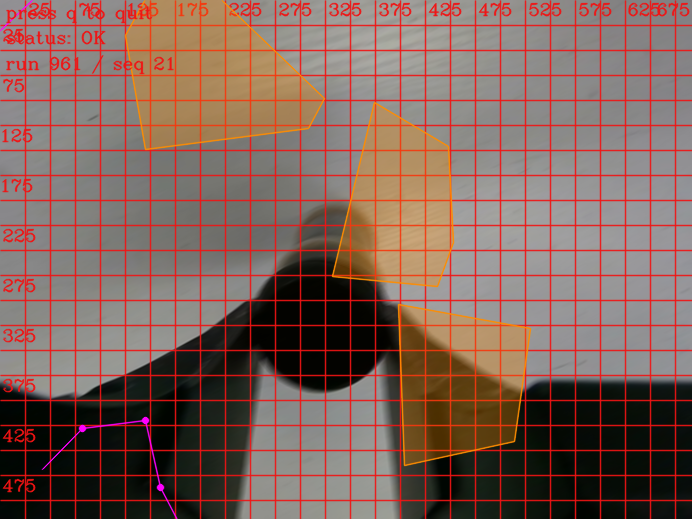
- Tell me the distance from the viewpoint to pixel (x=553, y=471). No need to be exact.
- Roughly 38 mm.
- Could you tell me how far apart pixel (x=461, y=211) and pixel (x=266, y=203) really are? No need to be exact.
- Somewhere around 102 mm.
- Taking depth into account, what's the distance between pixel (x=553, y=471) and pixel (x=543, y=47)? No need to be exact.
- ~216 mm
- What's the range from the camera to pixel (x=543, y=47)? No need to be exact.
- It's about 199 mm away.
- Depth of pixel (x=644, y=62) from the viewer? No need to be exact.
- Roughly 204 mm from the viewpoint.
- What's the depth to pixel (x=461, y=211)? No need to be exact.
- 224 mm from the camera.
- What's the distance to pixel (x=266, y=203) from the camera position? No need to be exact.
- Its depth is about 216 mm.
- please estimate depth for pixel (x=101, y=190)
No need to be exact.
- The depth is 208 mm.
